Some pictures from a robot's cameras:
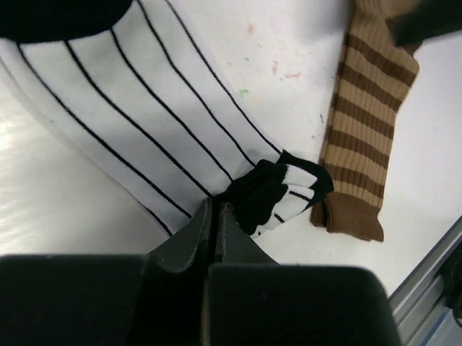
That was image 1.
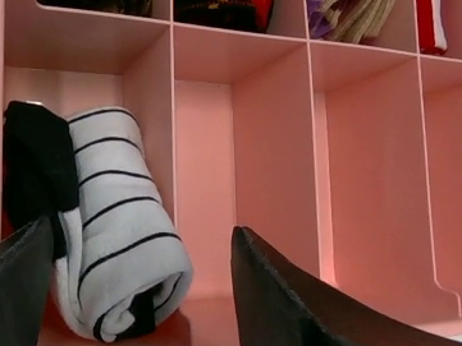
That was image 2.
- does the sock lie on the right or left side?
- Left.
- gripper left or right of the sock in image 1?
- Right.
